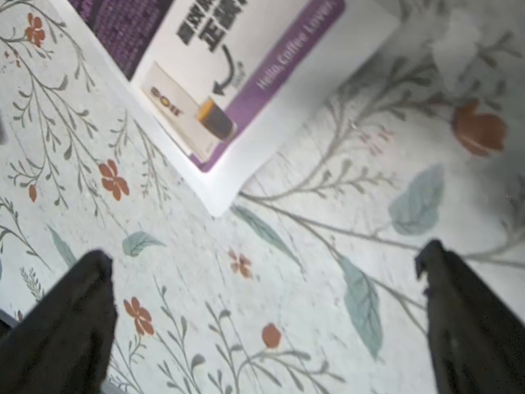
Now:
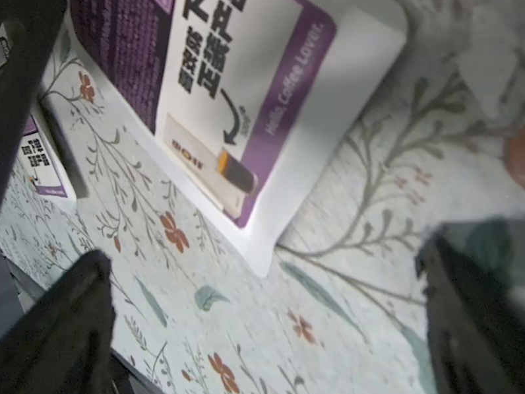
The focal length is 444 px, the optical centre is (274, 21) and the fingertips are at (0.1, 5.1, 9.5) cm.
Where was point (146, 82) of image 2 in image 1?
[136, 30]
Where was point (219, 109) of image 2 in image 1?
[216, 62]
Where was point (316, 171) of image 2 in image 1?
[294, 125]
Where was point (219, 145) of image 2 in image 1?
[205, 95]
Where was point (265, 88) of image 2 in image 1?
[268, 49]
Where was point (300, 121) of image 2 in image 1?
[291, 80]
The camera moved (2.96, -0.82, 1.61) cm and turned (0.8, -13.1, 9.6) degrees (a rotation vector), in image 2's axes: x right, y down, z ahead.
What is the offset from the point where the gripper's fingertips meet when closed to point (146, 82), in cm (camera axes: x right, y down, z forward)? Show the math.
Same point in image 1: (136, 30)
Lens distortion: small
With the camera's turn undone = (136, 30) rotated by (-0.8, 13.1, -9.6) degrees = (245, 49)
Parallax in x = 245 - 146 = 99 px
Pixels from centre = 245 - 274 = -29 px
Depth = (focal length * move right - pixels from centre * move ahead) / parallax = (444 * 2.96 - (-29) * 1.61) / 99 = (1314.24 - (-46.69)) / 99 = 1360.93 / 99 = 13.7 cm
Right of the camera = (x - centre x) * depth / focal length = (146 - 274) * 13.7 / 444 = -3.9 cm
Down from the camera = (y - centre y) * depth / focal length = (82 - 21) * 13.7 / 444 = 1.9 cm
Offset = (right, down, depth) - fingertips = (-3.9, 1.9, 13.7) - (0.1, 5.1, 9.5) = (-4.0, -3.2, 4.2) cm
If I closed now, would that point be between the fingertips? no
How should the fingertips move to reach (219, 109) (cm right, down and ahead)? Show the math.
Same point in image 1: (216, 62)
Lens distortion: small
With the camera's turn undone = (216, 62) rotated by (-0.8, 13.1, -9.6) degrees = (326, 69)
Parallax in x = 326 - 219 = 107 px
Pixels from centre = 326 - 274 = 52 px
Depth = (focal length * move right - pixels from centre * move ahead) / parallax = (444 * 2.96 - 52 * 1.61) / 107 = (1314.24 - 83.72) / 107 = 1230.52 / 107 = 11.5 cm
Right of the camera ~ -1.4 cm
Down from the camera ~ 2.1 cm
Offset = (right, down, depth) - fingertips = (-1.4, 2.1, 11.5) - (0.1, 5.1, 9.5) = (-1.5, -3.0, 2.0) cm
If I closed now, would that point be between the fingertips? no
